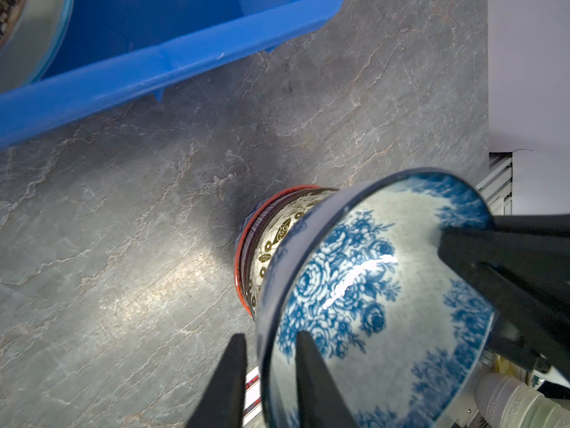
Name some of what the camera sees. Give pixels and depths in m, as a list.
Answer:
- red-rimmed bowl (242,251): 0.176 m

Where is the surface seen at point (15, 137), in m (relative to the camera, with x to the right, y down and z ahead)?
(-0.099, -0.026, 0.080)

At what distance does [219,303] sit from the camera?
23.8 cm

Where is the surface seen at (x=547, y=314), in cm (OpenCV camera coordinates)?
(10.4, 3.7, 10.5)

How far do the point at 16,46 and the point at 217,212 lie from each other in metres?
0.151

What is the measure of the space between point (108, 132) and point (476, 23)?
0.481 m

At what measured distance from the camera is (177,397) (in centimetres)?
23.5

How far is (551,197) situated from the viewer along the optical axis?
464mm

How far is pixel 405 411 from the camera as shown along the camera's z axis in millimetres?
122

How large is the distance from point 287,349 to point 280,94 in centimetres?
20.1

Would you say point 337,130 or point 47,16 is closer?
point 47,16

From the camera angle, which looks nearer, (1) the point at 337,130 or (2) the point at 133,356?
(2) the point at 133,356

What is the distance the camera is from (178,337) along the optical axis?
22.3 centimetres

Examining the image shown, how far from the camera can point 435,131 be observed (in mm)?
356

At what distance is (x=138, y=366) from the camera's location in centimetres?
21.0

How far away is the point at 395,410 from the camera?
0.400 ft

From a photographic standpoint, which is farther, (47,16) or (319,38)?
(319,38)

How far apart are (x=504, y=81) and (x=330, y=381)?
51.4 cm
